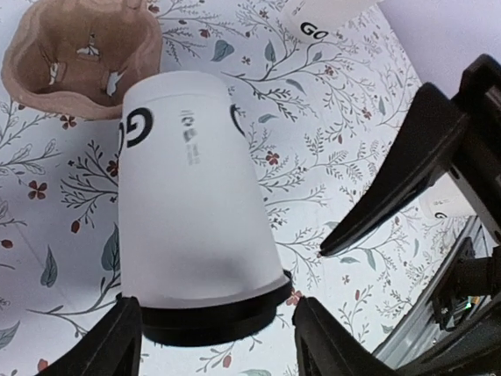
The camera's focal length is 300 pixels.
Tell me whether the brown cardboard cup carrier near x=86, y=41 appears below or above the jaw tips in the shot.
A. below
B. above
B
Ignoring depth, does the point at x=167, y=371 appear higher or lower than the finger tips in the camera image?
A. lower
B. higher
A
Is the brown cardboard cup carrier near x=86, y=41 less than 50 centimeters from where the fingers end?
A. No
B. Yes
B
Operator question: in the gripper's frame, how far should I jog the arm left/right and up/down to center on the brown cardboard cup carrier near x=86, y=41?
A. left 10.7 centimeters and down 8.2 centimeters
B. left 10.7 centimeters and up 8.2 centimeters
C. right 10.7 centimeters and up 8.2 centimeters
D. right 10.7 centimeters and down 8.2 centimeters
B
